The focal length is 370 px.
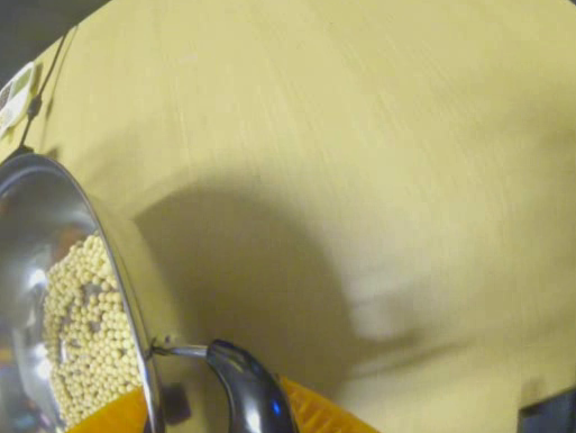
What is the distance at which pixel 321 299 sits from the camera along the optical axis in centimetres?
24.5

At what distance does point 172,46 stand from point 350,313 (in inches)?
15.09

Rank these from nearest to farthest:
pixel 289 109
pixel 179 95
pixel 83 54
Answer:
pixel 289 109 → pixel 179 95 → pixel 83 54

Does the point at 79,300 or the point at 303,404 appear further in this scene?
the point at 79,300

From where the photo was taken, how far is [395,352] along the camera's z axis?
0.218 meters

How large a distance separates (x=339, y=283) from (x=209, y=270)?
0.108 metres

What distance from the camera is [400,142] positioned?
0.827 feet

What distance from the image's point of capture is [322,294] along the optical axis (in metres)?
0.246

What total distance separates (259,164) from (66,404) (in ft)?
0.916

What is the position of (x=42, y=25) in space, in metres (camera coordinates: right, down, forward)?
(-0.437, -0.434, 0.472)

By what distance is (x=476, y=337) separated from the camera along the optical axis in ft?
0.659

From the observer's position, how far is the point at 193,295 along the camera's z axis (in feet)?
0.926

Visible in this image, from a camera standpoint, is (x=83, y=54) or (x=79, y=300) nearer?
(x=79, y=300)

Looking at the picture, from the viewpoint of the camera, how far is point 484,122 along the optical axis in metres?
0.231

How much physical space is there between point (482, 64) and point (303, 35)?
168 mm

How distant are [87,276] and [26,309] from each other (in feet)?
0.272

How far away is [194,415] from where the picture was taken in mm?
118

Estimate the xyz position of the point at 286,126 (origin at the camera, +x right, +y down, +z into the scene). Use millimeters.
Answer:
(1, -84, 290)

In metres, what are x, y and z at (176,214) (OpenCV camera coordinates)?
(-0.099, -0.003, 0.309)

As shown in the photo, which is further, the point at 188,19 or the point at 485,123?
the point at 188,19

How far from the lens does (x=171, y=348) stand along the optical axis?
0.114m

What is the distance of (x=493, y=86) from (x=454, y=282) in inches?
6.78

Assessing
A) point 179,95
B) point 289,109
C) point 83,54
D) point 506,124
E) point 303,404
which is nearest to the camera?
point 303,404
